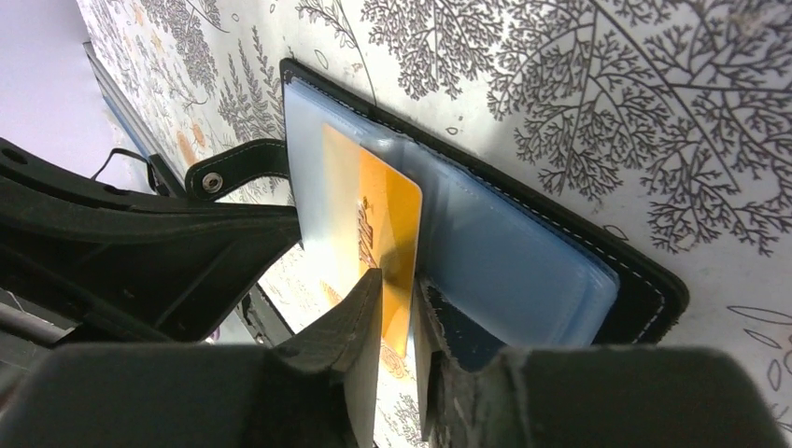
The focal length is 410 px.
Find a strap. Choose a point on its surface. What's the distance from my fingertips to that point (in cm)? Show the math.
Where the fingertips would meet: pixel (397, 278), depth ≈ 14.9 cm
Strap: pixel (257, 159), depth ≈ 19.3 cm
Forward = object depth − fingertip depth = 19.3 − 14.9 = 4.4 cm
Right of the fingertips ≈ -6.7 cm
Down from the fingertips ≈ -5.2 cm
Straight-line distance = √(forward² + right² + down²) = √(4.4² + (-6.7)² + (-5.2)²) = 9.6 cm
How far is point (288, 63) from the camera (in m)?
0.160
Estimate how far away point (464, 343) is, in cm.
8.1
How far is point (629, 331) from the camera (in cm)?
9.4
